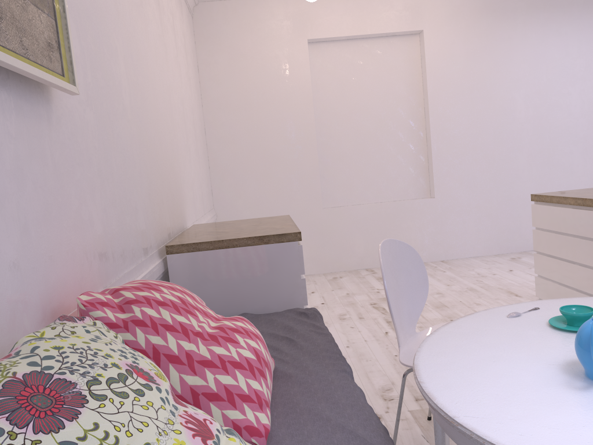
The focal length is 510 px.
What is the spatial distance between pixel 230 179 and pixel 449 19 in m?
2.85

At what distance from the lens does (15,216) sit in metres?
1.10

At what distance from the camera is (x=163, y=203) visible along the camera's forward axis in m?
2.74

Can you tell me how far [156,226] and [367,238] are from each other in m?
3.42

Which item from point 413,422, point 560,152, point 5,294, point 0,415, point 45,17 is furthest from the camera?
point 560,152

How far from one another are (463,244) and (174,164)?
3619 millimetres

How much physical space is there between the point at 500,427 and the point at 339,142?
4814 mm

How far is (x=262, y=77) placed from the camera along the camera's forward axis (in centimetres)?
534

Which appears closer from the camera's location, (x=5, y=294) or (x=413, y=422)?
(x=5, y=294)

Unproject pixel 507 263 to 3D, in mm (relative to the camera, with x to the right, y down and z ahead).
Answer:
(2143, 414, 5214)

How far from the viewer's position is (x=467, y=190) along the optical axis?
561cm

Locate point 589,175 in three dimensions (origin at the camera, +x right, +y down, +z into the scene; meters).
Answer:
(3.24, -0.52, 5.69)

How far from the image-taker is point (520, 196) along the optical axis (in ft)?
18.6

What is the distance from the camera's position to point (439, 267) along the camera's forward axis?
5332 millimetres

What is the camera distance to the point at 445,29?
543 centimetres

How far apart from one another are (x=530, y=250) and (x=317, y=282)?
2.47 meters

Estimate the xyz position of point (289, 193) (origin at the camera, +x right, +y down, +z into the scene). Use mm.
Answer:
(-71, -306, 5475)

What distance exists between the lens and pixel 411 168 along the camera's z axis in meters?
5.68

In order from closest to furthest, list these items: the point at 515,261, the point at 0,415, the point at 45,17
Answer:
the point at 0,415 → the point at 45,17 → the point at 515,261

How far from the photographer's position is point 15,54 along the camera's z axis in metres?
1.04

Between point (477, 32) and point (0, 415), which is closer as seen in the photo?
point (0, 415)

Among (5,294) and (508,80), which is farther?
(508,80)

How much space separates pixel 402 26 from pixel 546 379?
4922 millimetres
